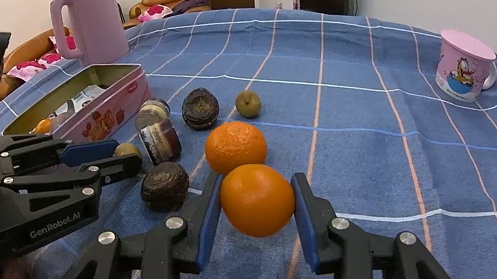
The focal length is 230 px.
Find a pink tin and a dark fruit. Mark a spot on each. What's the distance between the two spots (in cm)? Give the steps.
Pink tin: at (111, 110), depth ≈ 22.6 cm
Dark fruit: at (200, 107), depth ≈ 22.4 cm
Difference across the image ≈ 10.9 cm
Depth difference = 22.6 - 22.4 = 0.2 cm
Total distance = sqrt(difference across the image^2 + depth difference^2) = sqrt(10.9^2 + 0.2^2) = 10.9 cm
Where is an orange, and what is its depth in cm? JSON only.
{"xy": [257, 197], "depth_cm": 9.7}
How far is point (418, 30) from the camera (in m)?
0.335
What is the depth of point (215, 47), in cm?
42.6
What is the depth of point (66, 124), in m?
0.172
